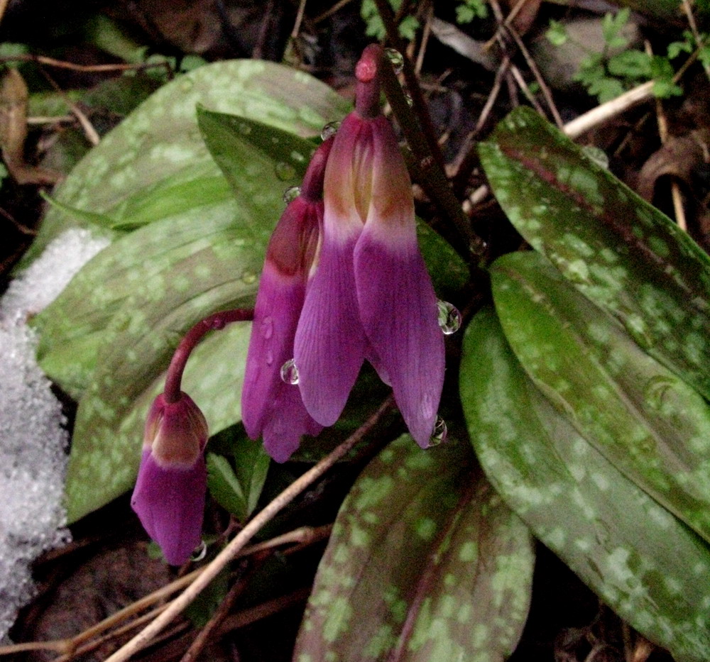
Q1. how long is the flower cluster at (312, 321)
Round it.
A1. 2 in

Q2. Okay, and how long is the flower petal at (277, 311)? Round it.
A2. 1 in

Q3. the depth at the pink flower bud at (173, 477)? Round it.
A3. 5 in

